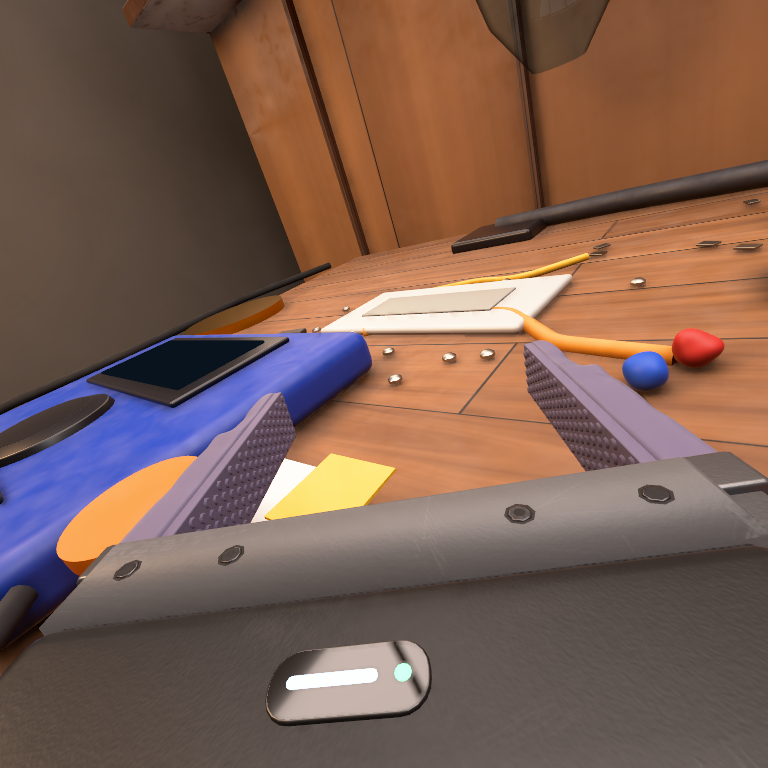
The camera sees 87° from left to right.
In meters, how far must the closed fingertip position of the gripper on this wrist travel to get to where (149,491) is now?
0.19

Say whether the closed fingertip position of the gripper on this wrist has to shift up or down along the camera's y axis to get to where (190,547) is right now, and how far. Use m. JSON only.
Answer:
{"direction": "down", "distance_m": 0.027}

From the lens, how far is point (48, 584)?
0.26 metres

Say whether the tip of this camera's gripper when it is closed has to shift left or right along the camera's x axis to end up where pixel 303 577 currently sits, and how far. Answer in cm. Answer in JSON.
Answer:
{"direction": "left", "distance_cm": 2.1}

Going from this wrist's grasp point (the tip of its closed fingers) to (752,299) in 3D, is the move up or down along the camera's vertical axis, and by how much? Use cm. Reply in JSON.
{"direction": "up", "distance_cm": 8.2}

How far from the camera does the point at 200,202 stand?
6.000 feet

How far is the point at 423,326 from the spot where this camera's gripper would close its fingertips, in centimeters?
36.8

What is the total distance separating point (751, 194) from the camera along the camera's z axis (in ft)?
2.22

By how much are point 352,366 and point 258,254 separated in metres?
1.85

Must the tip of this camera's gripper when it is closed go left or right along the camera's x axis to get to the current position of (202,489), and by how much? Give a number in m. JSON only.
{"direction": "left", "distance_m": 0.063}

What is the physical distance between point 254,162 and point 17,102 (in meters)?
0.91

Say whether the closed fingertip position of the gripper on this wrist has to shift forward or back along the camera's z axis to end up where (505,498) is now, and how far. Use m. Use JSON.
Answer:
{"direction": "back", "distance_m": 0.116}

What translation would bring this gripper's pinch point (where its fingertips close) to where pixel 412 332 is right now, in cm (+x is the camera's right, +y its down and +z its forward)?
(3.0, -7.5, 36.8)

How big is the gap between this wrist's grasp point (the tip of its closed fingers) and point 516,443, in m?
0.14

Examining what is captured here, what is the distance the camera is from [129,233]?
161.7 cm

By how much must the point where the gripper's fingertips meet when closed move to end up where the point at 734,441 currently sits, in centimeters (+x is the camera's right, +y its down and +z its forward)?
(19.4, 2.9, 4.8)

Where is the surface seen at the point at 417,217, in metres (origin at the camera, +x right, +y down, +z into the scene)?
(0.115, -0.571, 1.379)

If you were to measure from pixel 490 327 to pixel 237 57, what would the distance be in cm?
164.2

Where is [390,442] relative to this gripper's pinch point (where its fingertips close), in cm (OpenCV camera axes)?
(-0.3, 4.5, 15.3)

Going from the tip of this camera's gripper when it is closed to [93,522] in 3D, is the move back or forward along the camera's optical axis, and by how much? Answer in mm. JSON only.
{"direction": "forward", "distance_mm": 62}
